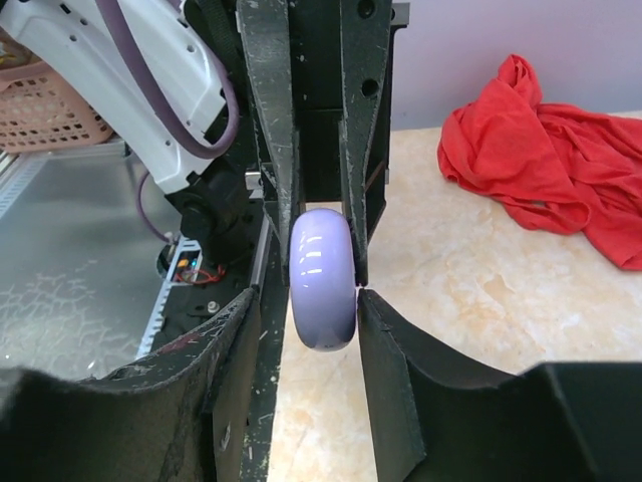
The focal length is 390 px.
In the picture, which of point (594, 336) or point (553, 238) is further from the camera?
point (553, 238)

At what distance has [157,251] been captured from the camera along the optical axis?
549mm

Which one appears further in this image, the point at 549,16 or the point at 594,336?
the point at 549,16

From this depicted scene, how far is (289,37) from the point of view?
175mm

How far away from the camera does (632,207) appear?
468 millimetres

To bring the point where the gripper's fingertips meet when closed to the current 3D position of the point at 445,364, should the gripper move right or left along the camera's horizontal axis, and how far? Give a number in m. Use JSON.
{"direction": "right", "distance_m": 0.029}

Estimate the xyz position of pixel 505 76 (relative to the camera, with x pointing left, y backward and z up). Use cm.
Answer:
(-27.0, -57.1, 24.5)

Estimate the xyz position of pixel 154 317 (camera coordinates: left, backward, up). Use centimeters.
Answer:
(20.2, -47.7, -9.0)

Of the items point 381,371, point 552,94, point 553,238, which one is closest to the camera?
point 381,371

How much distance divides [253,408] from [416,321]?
0.20 m

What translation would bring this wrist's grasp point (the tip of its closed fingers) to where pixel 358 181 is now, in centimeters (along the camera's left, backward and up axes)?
(-1.9, -0.6, 4.5)

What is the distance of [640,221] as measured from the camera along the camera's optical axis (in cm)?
45.1

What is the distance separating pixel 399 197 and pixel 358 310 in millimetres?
434

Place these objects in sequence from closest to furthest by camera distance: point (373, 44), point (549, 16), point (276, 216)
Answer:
point (373, 44), point (276, 216), point (549, 16)

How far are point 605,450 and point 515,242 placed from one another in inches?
19.74

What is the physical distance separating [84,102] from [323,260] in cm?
76.8

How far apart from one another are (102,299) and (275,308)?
0.23 metres

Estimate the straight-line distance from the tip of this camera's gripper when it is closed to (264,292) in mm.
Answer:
351

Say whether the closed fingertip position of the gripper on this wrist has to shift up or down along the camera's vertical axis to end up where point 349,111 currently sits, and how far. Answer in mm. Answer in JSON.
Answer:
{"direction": "up", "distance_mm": 75}

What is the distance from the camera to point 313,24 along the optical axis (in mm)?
172

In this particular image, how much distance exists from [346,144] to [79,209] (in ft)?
2.05

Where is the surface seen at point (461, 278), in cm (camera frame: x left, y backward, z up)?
(-16.6, -46.1, -4.0)

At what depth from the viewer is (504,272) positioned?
458 millimetres

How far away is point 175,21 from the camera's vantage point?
10.86 inches

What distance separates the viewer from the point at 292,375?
413 millimetres

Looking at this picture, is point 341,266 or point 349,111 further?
point 349,111

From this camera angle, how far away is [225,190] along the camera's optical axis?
420mm
